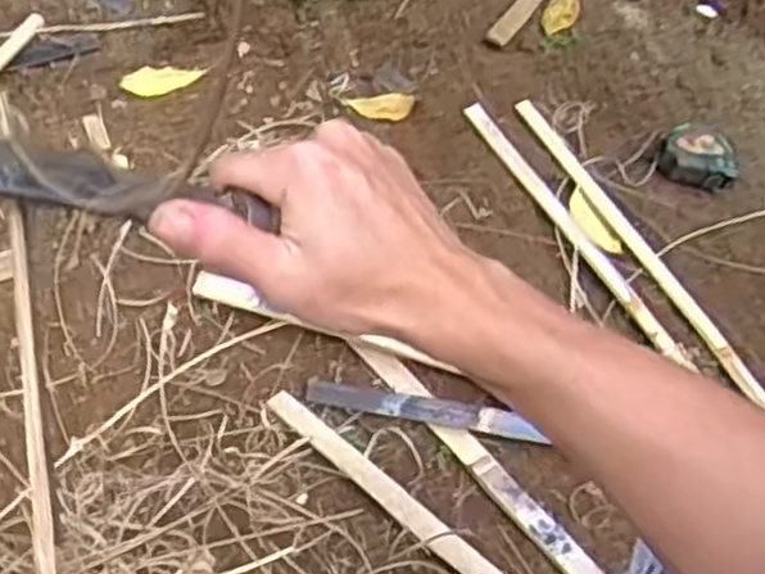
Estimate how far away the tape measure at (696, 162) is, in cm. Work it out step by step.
Endpoints: (655, 161), (737, 161)
Actual size ≈ 9.3 cm
Size in the image = 737 − 655 = 82 px
Focal length ≈ 930 px
Depth = focal length × actual size ÷ size in the image = 930 × 9.3 ÷ 82 = 105.5 cm
